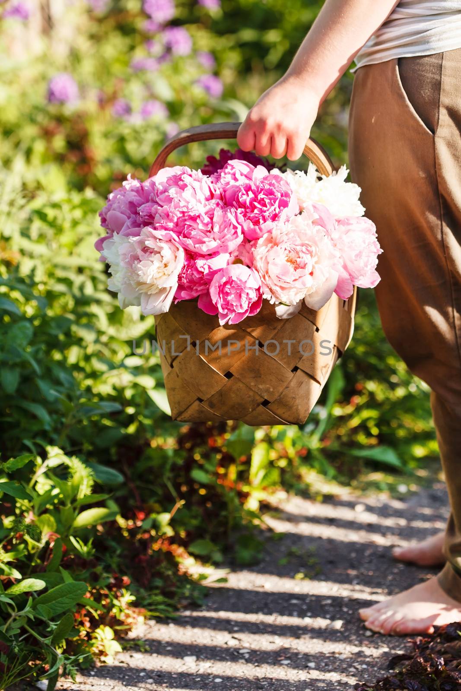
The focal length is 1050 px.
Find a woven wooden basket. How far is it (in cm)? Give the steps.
Pixel: (251, 346)
Edges: (234, 122), (255, 423)
Apparent span = √((255 − 234)² + (423 − 122)²) = 302 px
Actual span ≈ 38.3 cm
Depth = focal length × actual span / apparent span = 1050 × 38.3 / 302 = 133.2 cm
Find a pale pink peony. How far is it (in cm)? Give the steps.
Pixel: (297, 263)
Edges: (291, 217), (300, 307)
Apparent span = √((300 − 291)² + (307 − 217)²) = 90 px
Actual span ≈ 11.0 cm
Depth = focal length × actual span / apparent span = 1050 × 11.0 / 90 = 128.3 cm
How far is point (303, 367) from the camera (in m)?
1.347
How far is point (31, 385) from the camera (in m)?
1.763
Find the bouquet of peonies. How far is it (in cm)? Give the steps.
Pixel: (236, 239)
Edges: (95, 243), (375, 237)
Apparent span = √((375 − 95)² + (243 − 237)²) = 280 px
Actual span ≈ 34.5 cm
Depth = focal length × actual span / apparent span = 1050 × 34.5 / 280 = 129.4 cm
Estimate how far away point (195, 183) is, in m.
1.311
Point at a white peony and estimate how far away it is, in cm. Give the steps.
Pixel: (325, 191)
Edges: (271, 171), (364, 209)
Apparent span = √((364 − 271)² + (209 − 171)²) = 100 px
Actual span ≈ 12.8 cm
Depth = focal length × actual span / apparent span = 1050 × 12.8 / 100 = 134.4 cm
